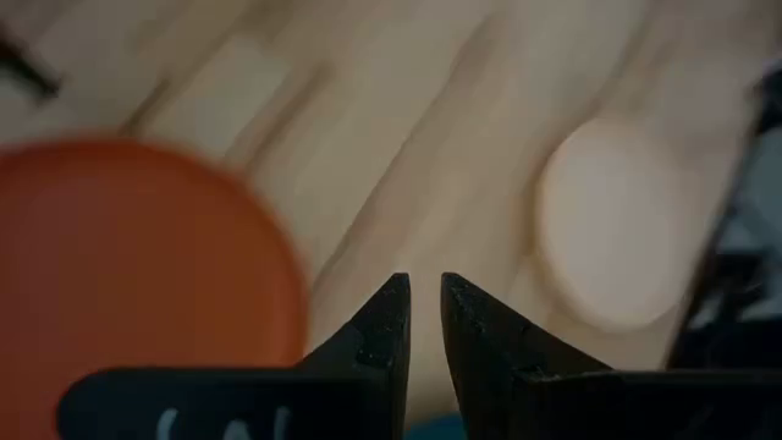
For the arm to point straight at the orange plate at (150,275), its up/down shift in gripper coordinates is 4.6 cm down.
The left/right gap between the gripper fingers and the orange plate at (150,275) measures 14.6 cm to the left.
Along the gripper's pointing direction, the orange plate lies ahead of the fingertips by 9.9 cm.
